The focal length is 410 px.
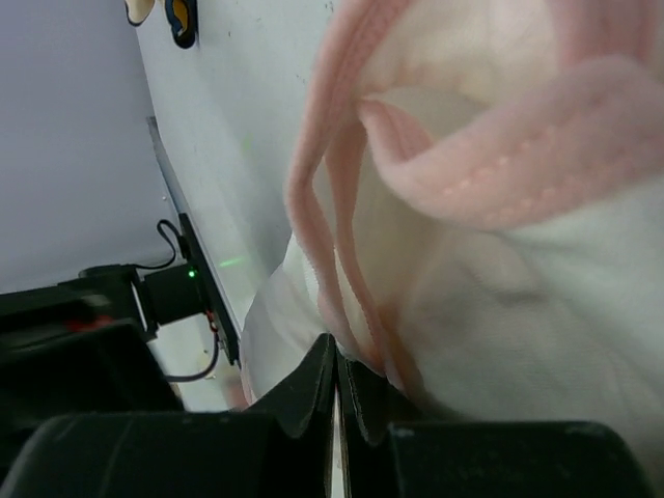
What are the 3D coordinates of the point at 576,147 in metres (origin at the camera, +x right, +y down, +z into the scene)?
(0.030, -0.014, 0.052)

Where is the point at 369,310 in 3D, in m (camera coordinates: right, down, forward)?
(0.008, 0.014, 0.108)

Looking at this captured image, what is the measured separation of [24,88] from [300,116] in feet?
1.827

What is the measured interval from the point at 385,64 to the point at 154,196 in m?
0.732

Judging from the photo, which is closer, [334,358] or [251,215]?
[334,358]

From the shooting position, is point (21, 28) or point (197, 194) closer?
point (197, 194)

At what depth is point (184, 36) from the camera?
0.713 ft

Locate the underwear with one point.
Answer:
[498, 259]

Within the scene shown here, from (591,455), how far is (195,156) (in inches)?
14.54

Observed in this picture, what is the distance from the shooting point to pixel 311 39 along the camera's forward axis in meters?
0.112

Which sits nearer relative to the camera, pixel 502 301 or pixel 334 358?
pixel 502 301

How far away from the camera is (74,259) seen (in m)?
0.735

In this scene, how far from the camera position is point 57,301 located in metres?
0.167

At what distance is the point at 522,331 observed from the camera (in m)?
0.076

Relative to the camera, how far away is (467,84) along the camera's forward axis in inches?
2.66

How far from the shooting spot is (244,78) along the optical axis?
173 millimetres

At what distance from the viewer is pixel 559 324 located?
6.8cm

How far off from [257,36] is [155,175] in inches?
24.33
